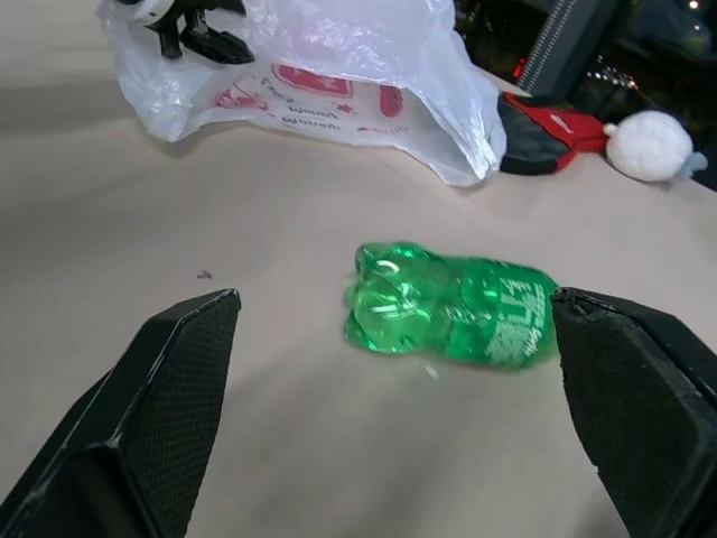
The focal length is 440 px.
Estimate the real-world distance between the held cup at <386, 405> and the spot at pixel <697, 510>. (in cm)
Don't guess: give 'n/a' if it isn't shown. n/a
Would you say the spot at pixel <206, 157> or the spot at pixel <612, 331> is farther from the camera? the spot at pixel <206, 157>
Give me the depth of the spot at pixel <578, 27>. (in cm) roughly 81.2 centimeters
